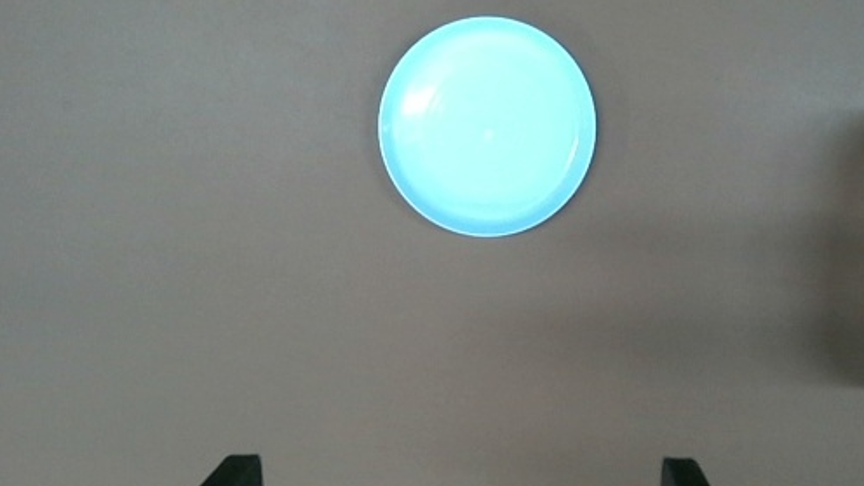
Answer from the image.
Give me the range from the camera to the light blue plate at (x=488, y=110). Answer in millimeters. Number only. 585
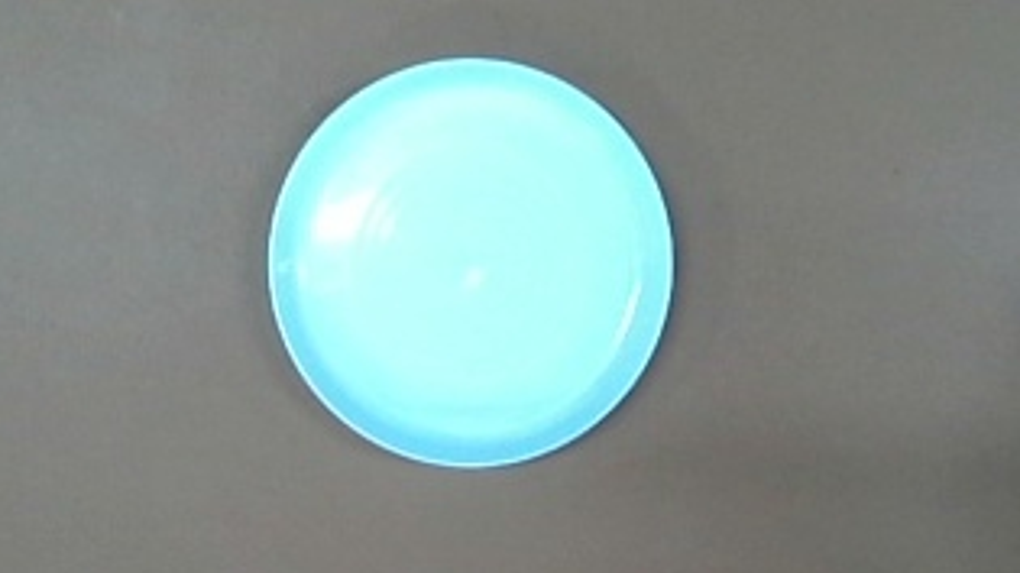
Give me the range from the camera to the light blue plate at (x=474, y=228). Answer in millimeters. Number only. 585
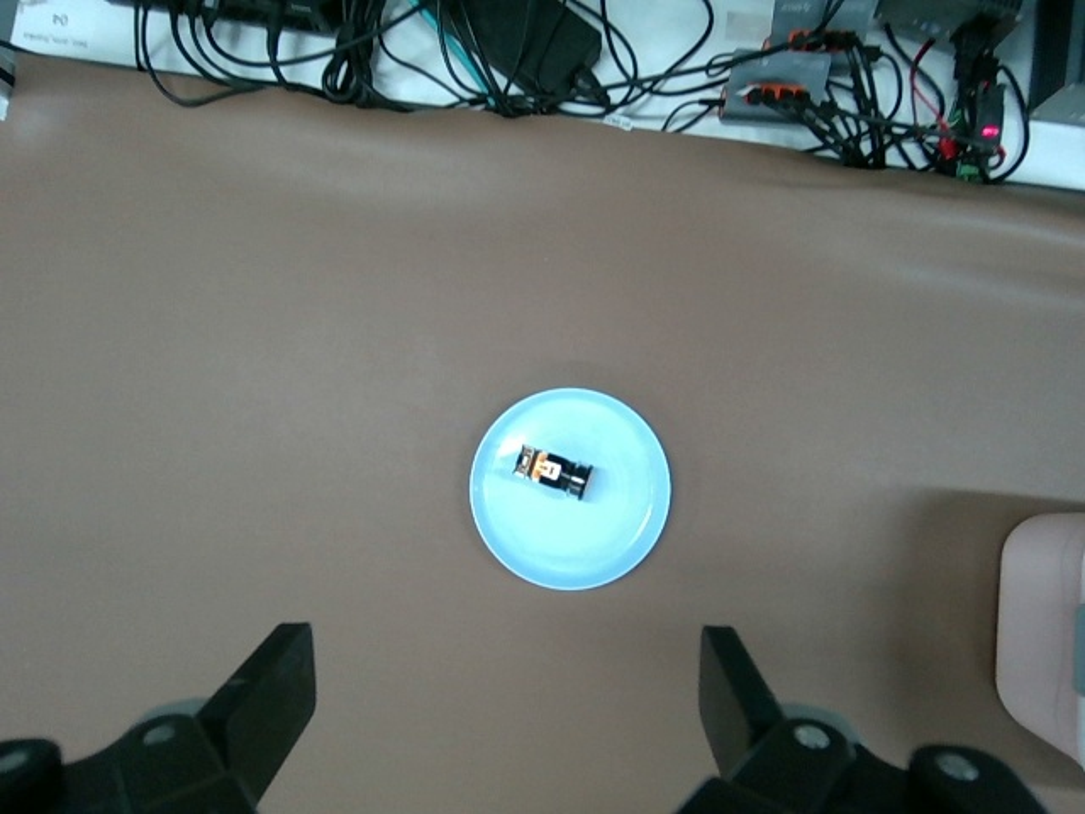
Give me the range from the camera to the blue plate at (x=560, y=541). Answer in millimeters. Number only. 617
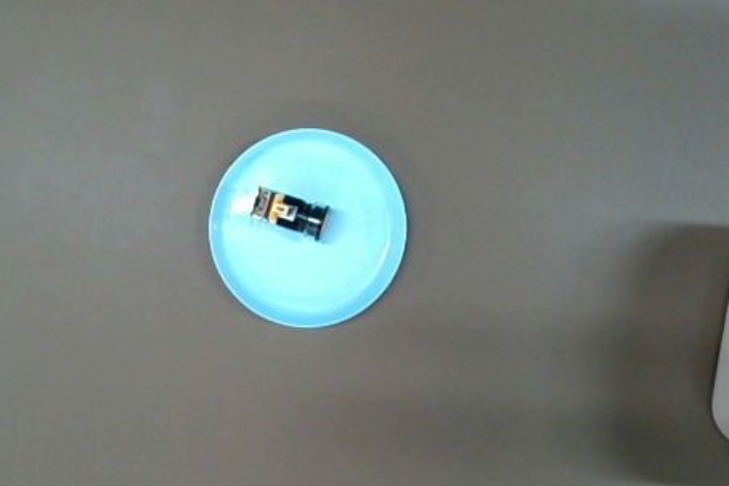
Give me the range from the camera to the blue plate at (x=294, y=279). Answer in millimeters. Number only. 604
